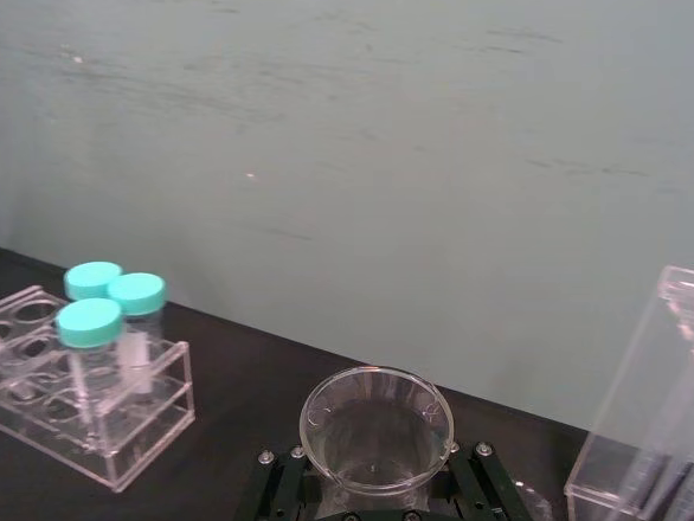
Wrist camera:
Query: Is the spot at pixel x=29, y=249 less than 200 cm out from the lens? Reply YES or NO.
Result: YES
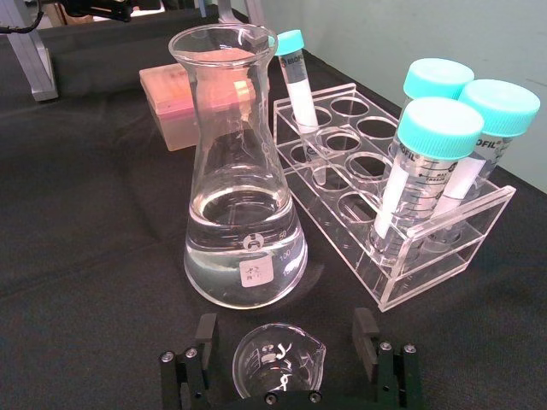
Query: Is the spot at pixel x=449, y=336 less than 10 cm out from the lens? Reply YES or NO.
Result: NO
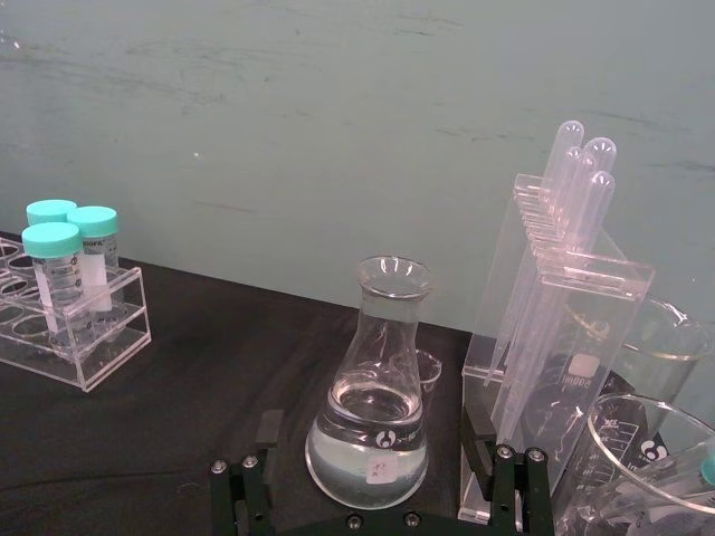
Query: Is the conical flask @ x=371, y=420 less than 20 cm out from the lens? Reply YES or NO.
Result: NO
